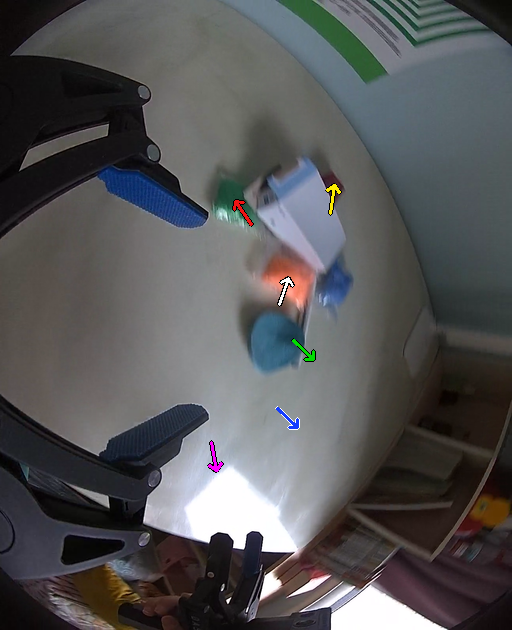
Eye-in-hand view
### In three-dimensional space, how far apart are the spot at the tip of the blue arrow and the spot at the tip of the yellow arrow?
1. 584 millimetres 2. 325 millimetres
2

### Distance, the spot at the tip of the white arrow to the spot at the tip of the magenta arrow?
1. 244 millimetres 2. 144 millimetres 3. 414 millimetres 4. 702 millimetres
1

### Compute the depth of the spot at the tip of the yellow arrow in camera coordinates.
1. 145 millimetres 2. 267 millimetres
2

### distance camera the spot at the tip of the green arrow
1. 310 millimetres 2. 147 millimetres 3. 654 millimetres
1

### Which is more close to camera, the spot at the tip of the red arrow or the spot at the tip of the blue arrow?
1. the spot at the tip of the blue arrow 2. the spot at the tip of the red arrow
2

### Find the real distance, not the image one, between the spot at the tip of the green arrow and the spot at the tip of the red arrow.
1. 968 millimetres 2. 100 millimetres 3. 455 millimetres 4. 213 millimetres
4

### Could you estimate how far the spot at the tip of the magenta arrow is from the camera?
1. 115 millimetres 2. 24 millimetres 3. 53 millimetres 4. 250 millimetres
4

